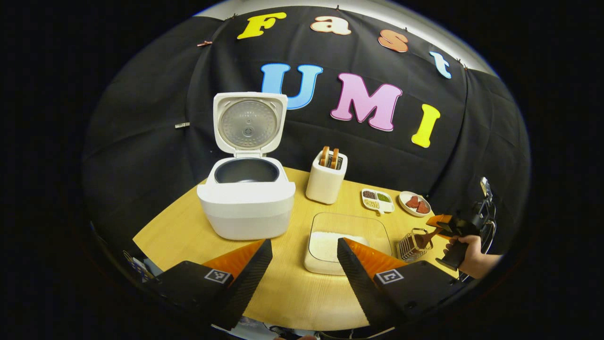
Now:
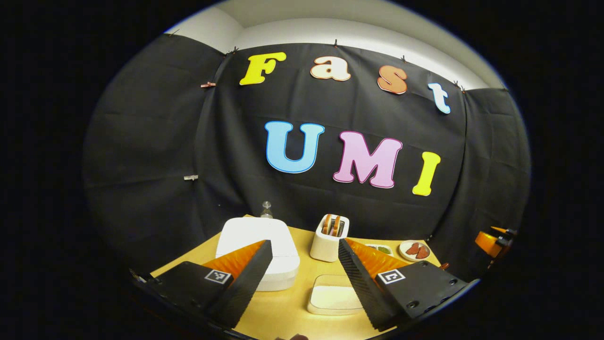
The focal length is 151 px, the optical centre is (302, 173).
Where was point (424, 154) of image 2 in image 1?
[424, 106]
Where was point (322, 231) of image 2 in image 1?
[320, 163]
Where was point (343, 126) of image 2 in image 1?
[342, 69]
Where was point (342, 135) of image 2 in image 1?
[341, 76]
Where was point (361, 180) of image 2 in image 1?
[360, 119]
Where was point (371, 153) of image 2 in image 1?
[370, 94]
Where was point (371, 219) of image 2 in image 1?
[370, 162]
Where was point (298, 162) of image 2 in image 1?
[295, 98]
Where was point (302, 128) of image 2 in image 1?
[300, 68]
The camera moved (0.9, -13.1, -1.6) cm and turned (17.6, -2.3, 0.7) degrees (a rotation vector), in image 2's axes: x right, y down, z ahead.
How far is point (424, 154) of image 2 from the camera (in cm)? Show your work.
Same point in image 1: (424, 106)
Lens distortion: too large to triangulate
Estimated depth ≈ 65.4 cm
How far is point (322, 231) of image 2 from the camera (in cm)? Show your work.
Same point in image 1: (320, 163)
Lens distortion: too large to triangulate
Estimated depth ≈ 55.4 cm
